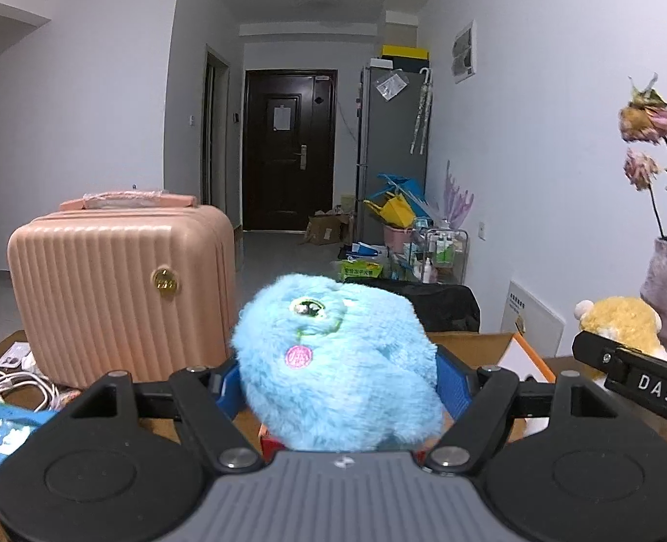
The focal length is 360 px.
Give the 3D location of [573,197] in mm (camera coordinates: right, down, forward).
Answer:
(773, -236, 973)

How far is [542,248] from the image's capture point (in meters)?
1.178

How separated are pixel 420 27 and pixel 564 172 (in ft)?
8.582

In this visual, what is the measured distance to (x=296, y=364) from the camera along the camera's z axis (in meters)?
0.111

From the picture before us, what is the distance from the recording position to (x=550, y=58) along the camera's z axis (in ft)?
3.223

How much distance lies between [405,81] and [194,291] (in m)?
2.803

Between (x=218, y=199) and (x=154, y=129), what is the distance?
1513 mm

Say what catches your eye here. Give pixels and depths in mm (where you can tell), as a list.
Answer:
- blue tissue pack [2, 433]
- cardboard box [475, 342]: 494 mm
- pink ribbed suitcase [119, 292]: 347 mm
- yellow toy [619, 321]: 163 mm
- fluffy light-blue plush toy [334, 365]: 111 mm

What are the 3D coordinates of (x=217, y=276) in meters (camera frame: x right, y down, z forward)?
(-0.129, 0.007, 0.391)

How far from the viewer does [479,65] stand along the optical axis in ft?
5.335

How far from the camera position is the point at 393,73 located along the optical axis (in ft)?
8.422

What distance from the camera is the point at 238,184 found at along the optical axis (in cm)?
448.9

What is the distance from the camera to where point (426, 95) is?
261.2 centimetres

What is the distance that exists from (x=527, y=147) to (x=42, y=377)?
162.4cm

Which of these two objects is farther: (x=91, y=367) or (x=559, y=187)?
(x=559, y=187)

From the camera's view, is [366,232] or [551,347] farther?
[366,232]

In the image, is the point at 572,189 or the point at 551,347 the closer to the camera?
the point at 572,189

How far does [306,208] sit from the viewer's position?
4702 millimetres
